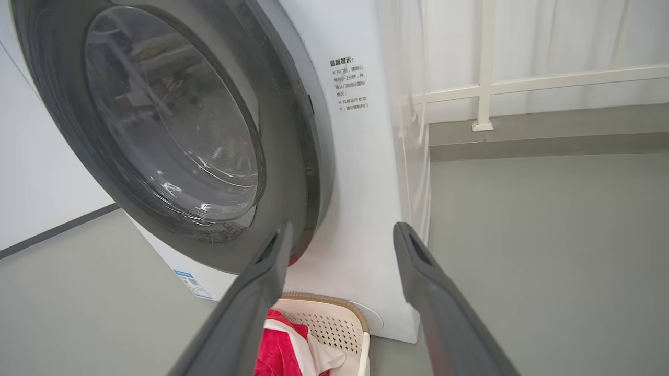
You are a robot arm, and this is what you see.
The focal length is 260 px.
Question: If the white railing located at 572,81 were dragged vertically to the bottom of the photo, would the bottom-right quarter contain it?
Answer: Yes

Question: If the white railing located at 572,81 drifted to the left in the image and the printed notice located at 349,84 didn't move, would the two get closer horizontally?
Answer: Yes

Question: To get the white railing located at 572,81 sharp after focusing on the printed notice located at 349,84, would the focus have to move farther out?
Answer: Yes

